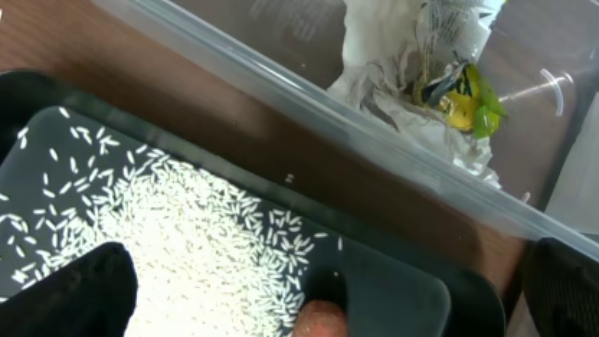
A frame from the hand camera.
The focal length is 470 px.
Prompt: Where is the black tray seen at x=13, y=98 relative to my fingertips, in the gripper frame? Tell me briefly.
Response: You'd move 150 millimeters left, 25 millimeters down and 130 millimeters forward.

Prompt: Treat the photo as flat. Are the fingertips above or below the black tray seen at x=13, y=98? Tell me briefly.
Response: In the photo, the fingertips are below the black tray seen at x=13, y=98.

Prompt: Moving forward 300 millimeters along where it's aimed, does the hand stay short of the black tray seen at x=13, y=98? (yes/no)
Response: no

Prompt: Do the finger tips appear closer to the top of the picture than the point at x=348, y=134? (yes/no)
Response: No.

